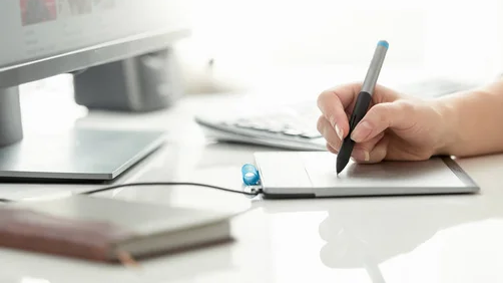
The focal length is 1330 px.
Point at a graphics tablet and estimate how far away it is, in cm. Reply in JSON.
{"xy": [357, 176], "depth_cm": 135.6}
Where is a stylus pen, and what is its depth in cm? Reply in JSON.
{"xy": [362, 103], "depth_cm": 140.5}
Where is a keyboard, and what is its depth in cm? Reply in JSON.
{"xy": [302, 121], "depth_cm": 157.9}
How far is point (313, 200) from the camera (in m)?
1.31
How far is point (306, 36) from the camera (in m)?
2.04
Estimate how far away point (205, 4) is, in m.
1.99
